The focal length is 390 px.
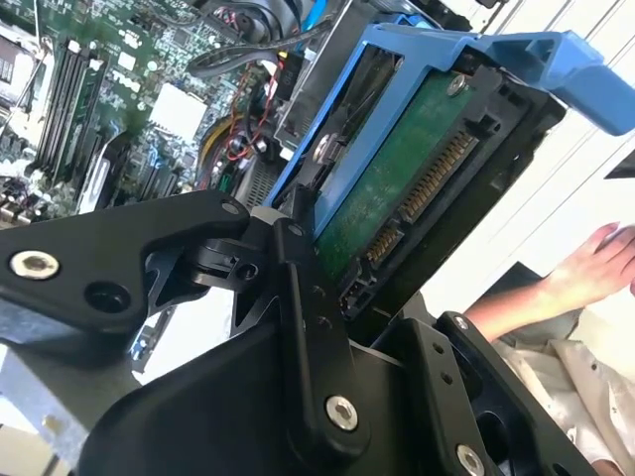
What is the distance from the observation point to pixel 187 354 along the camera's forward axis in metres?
0.531

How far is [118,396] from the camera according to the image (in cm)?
6.3

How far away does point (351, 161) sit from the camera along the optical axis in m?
0.132

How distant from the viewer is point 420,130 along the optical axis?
104 mm

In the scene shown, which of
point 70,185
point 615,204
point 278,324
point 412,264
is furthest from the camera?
point 615,204

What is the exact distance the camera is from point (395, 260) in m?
0.104

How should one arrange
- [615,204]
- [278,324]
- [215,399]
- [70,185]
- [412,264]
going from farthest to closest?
1. [615,204]
2. [70,185]
3. [412,264]
4. [278,324]
5. [215,399]

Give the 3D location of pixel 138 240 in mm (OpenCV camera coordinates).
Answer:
(-36, 1, 80)

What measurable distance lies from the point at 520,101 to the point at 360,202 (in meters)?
0.050

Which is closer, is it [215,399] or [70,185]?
[215,399]

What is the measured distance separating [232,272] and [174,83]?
335 millimetres

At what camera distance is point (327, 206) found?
0.131 m

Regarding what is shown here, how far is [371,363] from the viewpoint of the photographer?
0.090 meters

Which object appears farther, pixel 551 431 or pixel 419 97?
pixel 419 97

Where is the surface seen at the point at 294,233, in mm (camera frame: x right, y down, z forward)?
(-6, -1, 112)

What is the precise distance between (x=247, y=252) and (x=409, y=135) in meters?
0.054

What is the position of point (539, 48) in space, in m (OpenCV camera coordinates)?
(0.046, -0.039, 0.079)

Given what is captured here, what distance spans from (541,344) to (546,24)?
586 millimetres

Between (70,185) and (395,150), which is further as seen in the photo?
(70,185)

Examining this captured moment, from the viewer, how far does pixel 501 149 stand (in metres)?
0.087

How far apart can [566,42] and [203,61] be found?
0.201 m

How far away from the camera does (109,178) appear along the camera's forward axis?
1.250 ft

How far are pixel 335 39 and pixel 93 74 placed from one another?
250mm
